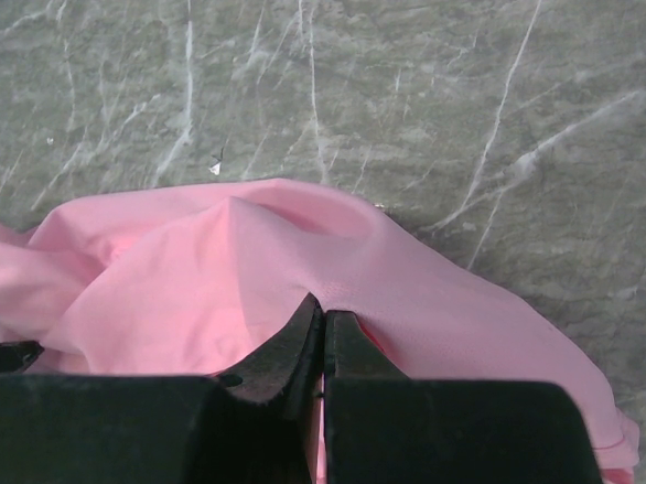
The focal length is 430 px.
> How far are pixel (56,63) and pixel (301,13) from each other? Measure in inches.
Best guess: 9.5 in.
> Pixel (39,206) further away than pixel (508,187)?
Yes.
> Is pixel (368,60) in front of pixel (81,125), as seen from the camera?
Yes.
